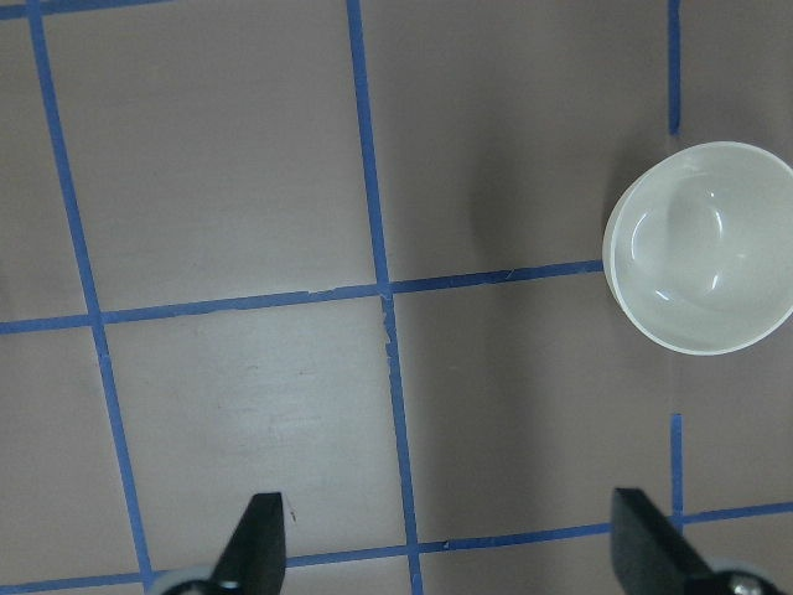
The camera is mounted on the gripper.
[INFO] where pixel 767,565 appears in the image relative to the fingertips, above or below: below
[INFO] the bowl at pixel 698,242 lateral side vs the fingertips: right
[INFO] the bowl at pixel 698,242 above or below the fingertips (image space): above
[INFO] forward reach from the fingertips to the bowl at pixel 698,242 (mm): 314
